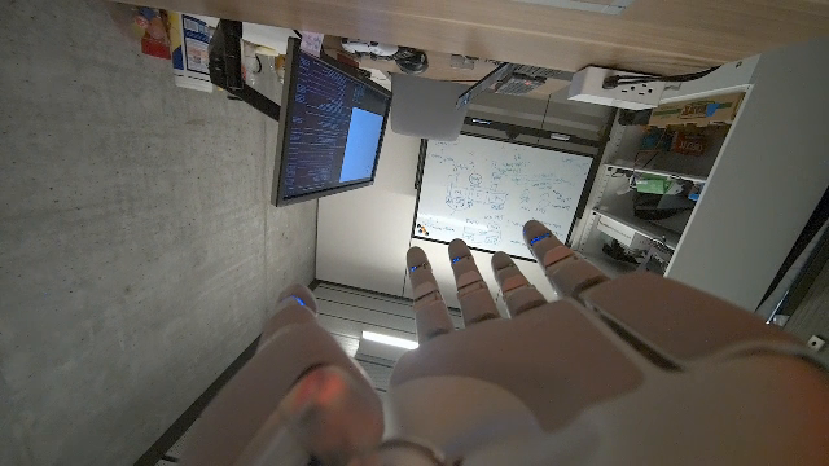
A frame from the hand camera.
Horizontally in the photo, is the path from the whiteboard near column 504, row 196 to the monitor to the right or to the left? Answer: left
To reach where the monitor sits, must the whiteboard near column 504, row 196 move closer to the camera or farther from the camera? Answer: closer
